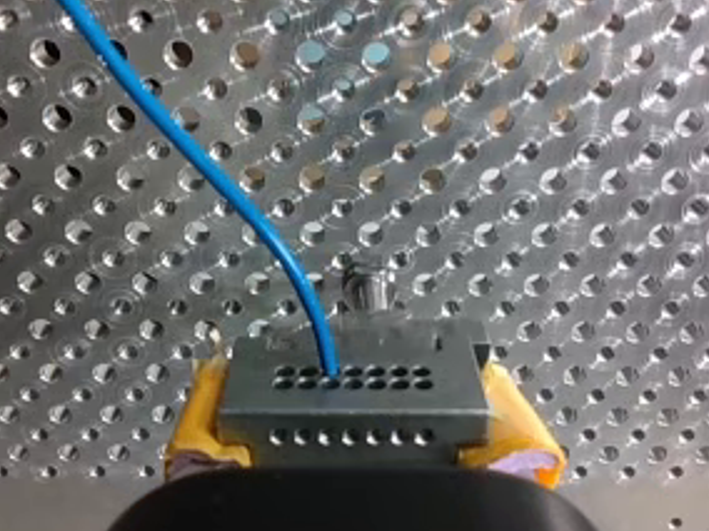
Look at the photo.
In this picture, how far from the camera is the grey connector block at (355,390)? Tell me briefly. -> That's 0.116 m.
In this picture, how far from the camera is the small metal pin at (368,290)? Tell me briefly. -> That's 0.265 m.
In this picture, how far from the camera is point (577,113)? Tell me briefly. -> That's 0.242 m.
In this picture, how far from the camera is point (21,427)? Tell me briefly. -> That's 0.298 m.
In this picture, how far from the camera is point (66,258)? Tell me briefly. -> That's 0.263 m.
